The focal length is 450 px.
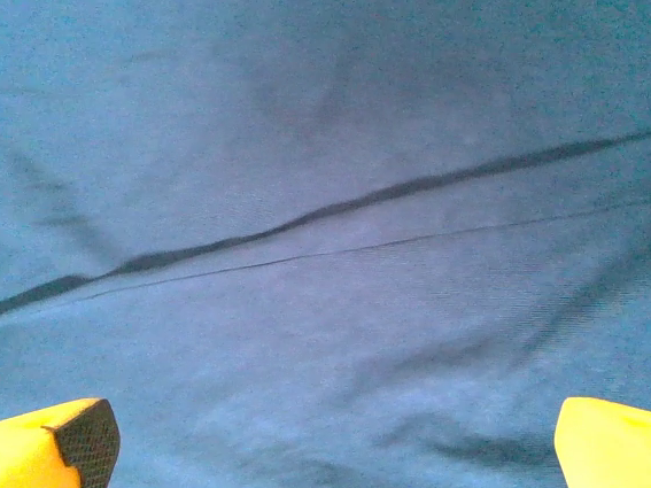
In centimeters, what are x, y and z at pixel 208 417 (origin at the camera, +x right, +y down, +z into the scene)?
(-5.7, 8.4, 21.8)

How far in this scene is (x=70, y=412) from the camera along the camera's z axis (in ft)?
0.273

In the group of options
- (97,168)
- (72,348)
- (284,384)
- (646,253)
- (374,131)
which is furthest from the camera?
(72,348)

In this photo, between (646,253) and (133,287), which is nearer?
(646,253)

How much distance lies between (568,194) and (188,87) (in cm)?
15.5

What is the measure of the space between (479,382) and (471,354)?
1.1 centimetres

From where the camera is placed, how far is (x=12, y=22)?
8.91 inches

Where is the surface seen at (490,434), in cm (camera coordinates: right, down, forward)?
(6.2, 7.2, 16.7)

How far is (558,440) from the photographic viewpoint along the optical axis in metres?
0.093

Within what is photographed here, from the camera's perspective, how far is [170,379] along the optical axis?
0.732ft

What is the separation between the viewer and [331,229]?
17.9cm

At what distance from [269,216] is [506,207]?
0.093 meters

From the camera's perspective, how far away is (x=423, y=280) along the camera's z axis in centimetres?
16.9

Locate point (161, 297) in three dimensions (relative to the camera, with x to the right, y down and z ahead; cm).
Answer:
(-7.9, 2.6, 21.7)

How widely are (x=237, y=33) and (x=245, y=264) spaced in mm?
94

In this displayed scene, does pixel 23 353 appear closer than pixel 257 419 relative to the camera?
No

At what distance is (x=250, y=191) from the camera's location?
0.624 ft

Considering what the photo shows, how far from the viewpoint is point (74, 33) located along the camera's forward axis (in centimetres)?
21.3

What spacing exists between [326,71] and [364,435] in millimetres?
147

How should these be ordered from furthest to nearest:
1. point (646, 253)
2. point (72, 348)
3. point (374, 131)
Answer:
1. point (72, 348)
2. point (374, 131)
3. point (646, 253)

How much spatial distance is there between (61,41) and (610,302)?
258 millimetres

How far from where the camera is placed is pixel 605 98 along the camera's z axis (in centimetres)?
13.8

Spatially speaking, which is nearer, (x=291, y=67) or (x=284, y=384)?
(x=291, y=67)
